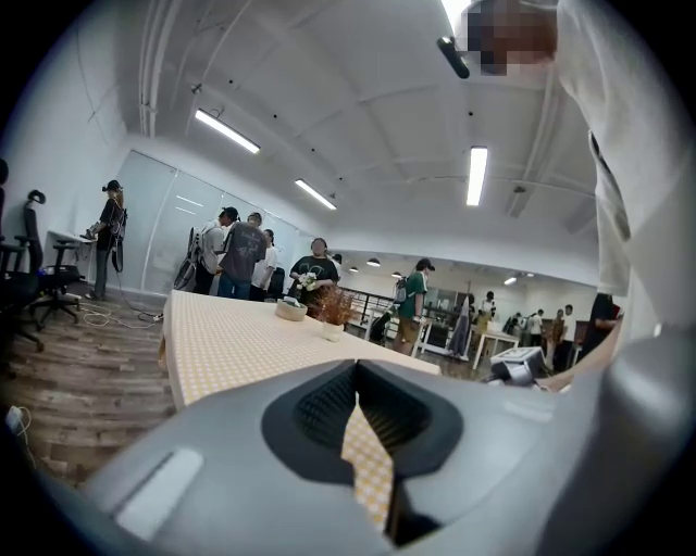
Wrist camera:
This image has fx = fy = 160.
Input: Judging from the image, how far is the surface at (410,215) from the surface at (380,155)?
(A) 1.62 m (B) 2.94 m
Output: A
Input: How far off is the surface at (320,217) from whoever took this picture?
(A) 0.91 m (B) 2.82 m (C) 1.60 m (D) 4.98 m
Output: D
Input: Which sits closer to the camera, the surface at (380,155) or the surface at (413,213), in this frame?
(A) the surface at (413,213) (B) the surface at (380,155)
Output: B
Input: Check if the surface at (291,152) is closer to camera than the surface at (445,219).
(A) No (B) Yes
Output: B
